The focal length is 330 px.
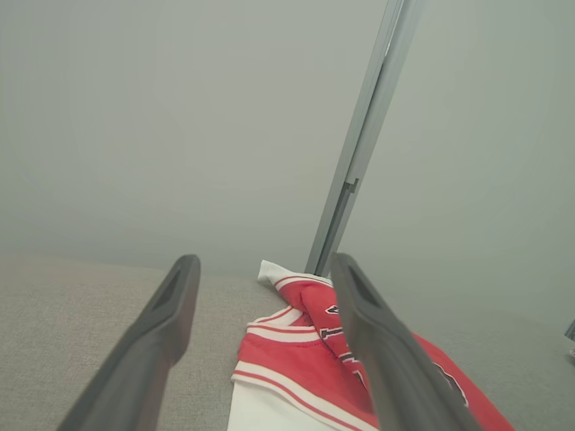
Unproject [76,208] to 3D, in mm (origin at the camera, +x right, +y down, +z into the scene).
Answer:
(-405, -14, 614)

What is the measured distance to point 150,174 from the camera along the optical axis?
630 millimetres

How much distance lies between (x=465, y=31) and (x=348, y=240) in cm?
50.7

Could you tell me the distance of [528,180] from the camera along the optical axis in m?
0.85

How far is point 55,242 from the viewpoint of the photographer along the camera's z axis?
0.63 metres

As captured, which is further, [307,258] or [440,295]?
[440,295]

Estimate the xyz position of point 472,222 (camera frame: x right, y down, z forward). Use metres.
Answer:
(0.469, 0.018, 0.868)

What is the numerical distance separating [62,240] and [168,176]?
0.24 metres

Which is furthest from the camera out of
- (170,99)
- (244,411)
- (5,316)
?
(170,99)

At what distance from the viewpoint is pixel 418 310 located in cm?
51.1

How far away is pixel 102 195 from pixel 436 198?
0.74 m

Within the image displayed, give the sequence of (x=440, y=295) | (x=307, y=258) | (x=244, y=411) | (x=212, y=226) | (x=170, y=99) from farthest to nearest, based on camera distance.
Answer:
(x=440, y=295)
(x=307, y=258)
(x=212, y=226)
(x=170, y=99)
(x=244, y=411)

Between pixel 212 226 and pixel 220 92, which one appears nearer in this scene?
pixel 220 92

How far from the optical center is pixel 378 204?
2.614 feet

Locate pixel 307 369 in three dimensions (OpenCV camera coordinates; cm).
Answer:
(1.8, 13.8, 29.8)

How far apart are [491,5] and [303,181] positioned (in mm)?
524

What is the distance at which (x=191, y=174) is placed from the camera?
652 mm

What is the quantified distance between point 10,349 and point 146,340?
0.882ft

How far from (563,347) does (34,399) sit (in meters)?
0.69

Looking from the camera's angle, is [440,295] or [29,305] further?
[440,295]

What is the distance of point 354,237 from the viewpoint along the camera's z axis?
0.81 meters

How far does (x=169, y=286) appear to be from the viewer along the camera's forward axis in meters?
0.09

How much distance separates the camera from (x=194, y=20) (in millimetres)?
557
